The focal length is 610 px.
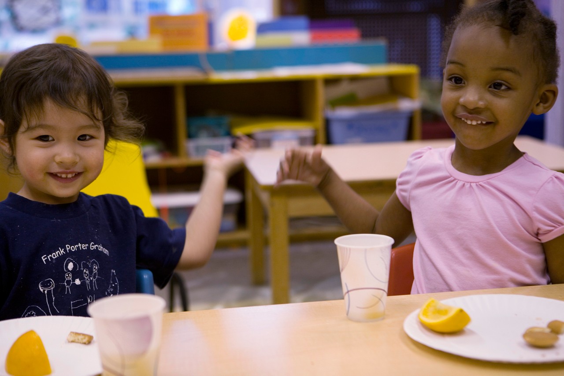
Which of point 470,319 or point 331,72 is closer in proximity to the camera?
point 470,319

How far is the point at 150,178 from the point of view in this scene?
3.66 m

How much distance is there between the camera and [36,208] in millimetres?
1034

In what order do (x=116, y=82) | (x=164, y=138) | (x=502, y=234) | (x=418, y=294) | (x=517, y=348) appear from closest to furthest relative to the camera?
(x=517, y=348) → (x=418, y=294) → (x=502, y=234) → (x=116, y=82) → (x=164, y=138)

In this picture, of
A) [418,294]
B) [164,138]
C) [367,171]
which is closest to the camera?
[418,294]

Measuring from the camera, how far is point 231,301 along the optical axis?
9.04 feet

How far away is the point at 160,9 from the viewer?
184 inches

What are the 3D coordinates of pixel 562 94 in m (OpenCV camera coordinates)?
(1.62, -0.54, 3.49)

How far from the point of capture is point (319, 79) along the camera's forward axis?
11.1 ft

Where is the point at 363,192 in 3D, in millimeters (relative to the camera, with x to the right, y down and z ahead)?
(253, 14, 1873)

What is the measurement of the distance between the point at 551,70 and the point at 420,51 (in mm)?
4134

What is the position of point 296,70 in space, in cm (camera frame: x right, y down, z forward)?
(9, -71, 366)

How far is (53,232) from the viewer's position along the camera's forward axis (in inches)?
40.3

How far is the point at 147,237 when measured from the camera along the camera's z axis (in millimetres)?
1153

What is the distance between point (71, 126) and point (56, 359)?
0.45 m

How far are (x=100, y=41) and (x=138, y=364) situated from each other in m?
3.28

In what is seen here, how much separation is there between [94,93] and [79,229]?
24cm

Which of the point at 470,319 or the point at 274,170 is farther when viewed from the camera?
the point at 274,170

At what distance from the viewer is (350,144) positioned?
3357mm

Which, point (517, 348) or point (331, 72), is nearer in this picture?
point (517, 348)

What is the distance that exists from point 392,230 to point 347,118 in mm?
2126

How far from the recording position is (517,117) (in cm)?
103

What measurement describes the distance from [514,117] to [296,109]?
294 cm
